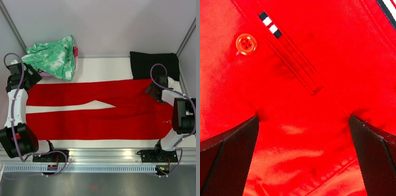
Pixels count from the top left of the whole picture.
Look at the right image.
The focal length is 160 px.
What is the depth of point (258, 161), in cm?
16.1
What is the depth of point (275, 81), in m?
0.139
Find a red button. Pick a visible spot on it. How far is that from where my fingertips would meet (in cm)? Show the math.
Where the fingertips would meet: at (303, 120), depth ≈ 14.9 cm
Red button: at (246, 44), depth ≈ 12.9 cm
Ahead = object depth − fingertip depth = 12.9 − 14.9 = -2.0 cm
Right of the fingertips ≈ -4.6 cm
Down from the fingertips ≈ -6.4 cm
Straight-line distance = √(ahead² + right² + down²) = √((-2.0)² + (-4.6)² + (-6.4)²) = 8.1 cm
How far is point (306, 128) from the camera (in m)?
0.149
